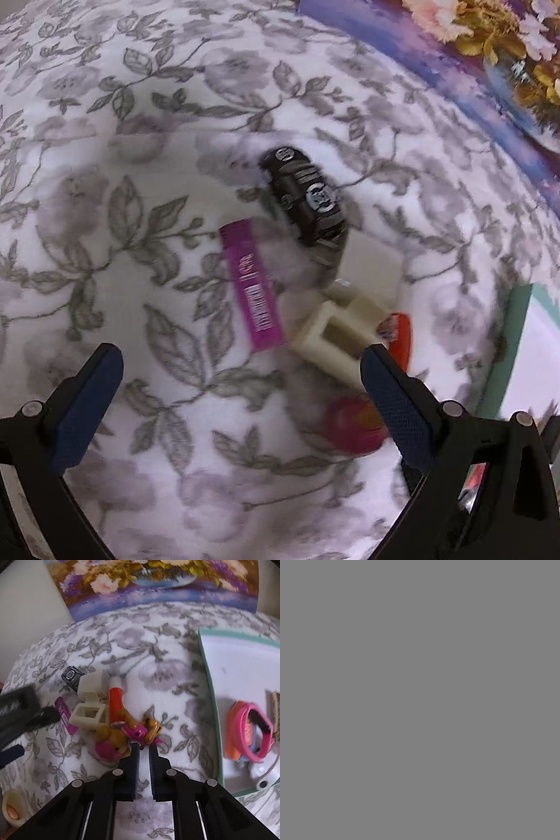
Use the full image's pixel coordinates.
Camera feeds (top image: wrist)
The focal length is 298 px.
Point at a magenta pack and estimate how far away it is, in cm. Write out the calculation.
Location: (253, 288)
Edges: (234, 221), (271, 348)
Apparent span = sqrt((271 - 234)**2 + (348 - 221)**2) = 132 px
Physical span ~ 8.0 cm
Depth = focal length * physical span / apparent span = 298 * 8.0 / 132 = 18.1 cm
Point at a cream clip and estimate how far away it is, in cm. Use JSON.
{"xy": [334, 332], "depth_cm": 16.2}
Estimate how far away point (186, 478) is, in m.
0.151
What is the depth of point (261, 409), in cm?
16.7
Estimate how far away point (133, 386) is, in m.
0.164
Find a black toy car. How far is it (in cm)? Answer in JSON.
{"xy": [305, 202], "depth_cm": 17.6}
